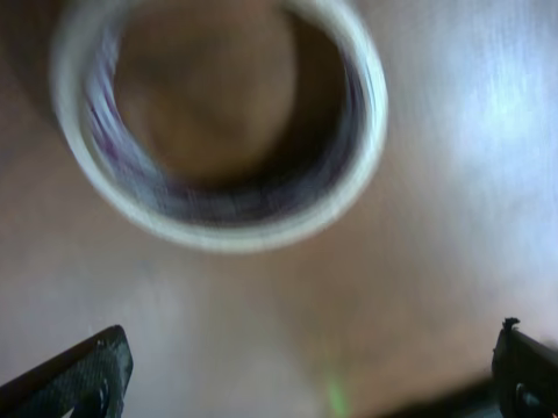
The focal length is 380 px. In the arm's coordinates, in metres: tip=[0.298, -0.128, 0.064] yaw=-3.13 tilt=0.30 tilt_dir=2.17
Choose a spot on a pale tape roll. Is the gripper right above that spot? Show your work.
Pale tape roll: pixel (231, 239)
Where the gripper would land: (288, 210)
Error right in the image ≈ -0.020 m
Error up in the image ≈ -0.007 m
Image right, in the arm's axes = (cos(yaw), sin(yaw)) = (cos(-3.13), sin(-3.13)) = (-1.000, -0.012)
Image up, in the arm's axes = (-sin(yaw), cos(yaw)) = (0.012, -1.000)
Move = error right × image right + error up × image up = -0.020 × (-1.000, -0.012) + (-0.007) × (0.012, -1.000) = (0.020, 0.007) m
New position = tip + move = (0.298, -0.128) + (0.020, 0.007) = (0.318, -0.121) m
Length of the move = √(0.020² + 0.007²) = 0.021 m
Lined up (within 0.02 m)? 0.021 ≥ 0.02, so no
